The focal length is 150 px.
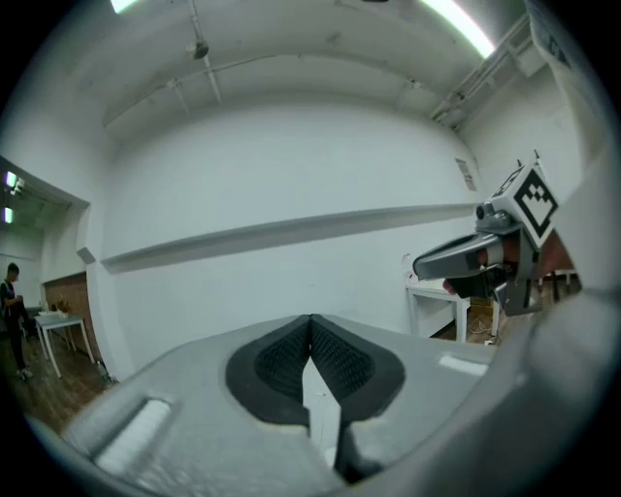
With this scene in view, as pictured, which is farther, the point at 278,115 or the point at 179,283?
the point at 278,115

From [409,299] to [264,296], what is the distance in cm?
130.6

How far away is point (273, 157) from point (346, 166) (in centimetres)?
64.0

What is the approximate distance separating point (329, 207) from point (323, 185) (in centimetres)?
18.9

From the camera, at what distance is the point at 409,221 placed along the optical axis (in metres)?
1.332

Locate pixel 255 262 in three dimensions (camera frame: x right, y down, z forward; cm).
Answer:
(-42.4, 13.1, 111.8)

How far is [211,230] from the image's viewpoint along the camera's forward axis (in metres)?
0.977

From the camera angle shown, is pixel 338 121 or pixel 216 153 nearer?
pixel 216 153

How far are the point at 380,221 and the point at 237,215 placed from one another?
1.238m

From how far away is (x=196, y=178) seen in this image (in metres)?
1.015

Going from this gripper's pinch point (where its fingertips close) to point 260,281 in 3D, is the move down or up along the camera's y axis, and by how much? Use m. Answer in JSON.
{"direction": "down", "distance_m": 0.220}

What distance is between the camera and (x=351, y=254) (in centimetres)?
120.7

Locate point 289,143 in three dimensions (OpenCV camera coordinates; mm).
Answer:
(-174, -921, 1147)

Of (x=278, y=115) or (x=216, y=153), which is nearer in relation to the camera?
(x=216, y=153)

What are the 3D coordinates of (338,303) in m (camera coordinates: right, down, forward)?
(0.234, 0.464, 1.128)

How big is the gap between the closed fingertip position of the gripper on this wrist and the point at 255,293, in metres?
1.102

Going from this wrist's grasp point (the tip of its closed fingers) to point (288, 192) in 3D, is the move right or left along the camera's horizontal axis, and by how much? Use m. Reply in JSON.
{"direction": "left", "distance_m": 0.165}

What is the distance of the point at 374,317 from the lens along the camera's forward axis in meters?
1.139

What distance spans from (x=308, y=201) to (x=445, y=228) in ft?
5.551

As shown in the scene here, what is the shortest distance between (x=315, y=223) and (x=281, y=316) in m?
0.802

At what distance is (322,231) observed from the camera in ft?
3.984

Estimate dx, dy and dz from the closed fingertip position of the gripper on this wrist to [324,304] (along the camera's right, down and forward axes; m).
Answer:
(0.114, 0.411, 1.007)

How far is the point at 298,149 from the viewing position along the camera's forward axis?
3.764 ft

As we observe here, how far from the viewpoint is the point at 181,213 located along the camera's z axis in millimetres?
964

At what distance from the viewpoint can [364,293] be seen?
3.813 feet
